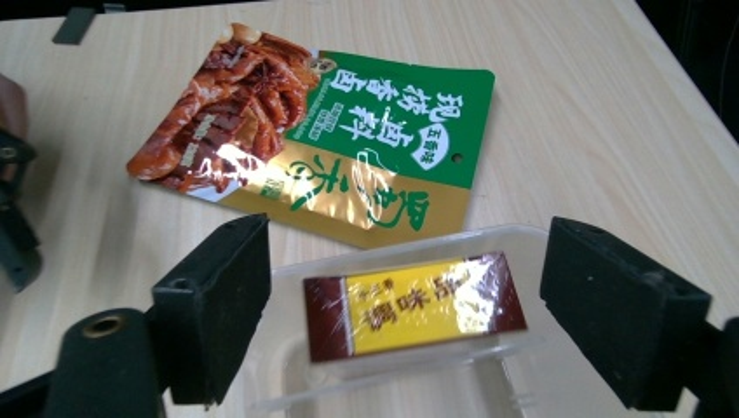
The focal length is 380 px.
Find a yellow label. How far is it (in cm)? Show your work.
Pixel: (417, 305)
Endpoints: (350, 315), (480, 296)
Span in pixels = sqrt((480 - 350)^2 + (315 - 296)^2) = 131 px
True span ≈ 3.6 cm
Depth = focal length * true span / span in pixels = 380 * 3.6 / 131 = 10.4 cm
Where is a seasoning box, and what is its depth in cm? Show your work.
Pixel: (384, 310)
Endpoints: (307, 321), (514, 292)
Span in pixels = sqrt((514 - 307)^2 + (321 - 292)^2) = 209 px
True span ≈ 5.8 cm
Depth = focal length * true span / span in pixels = 380 * 5.8 / 209 = 10.5 cm
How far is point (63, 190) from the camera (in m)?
0.259
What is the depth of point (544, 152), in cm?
28.2
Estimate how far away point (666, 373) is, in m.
0.067
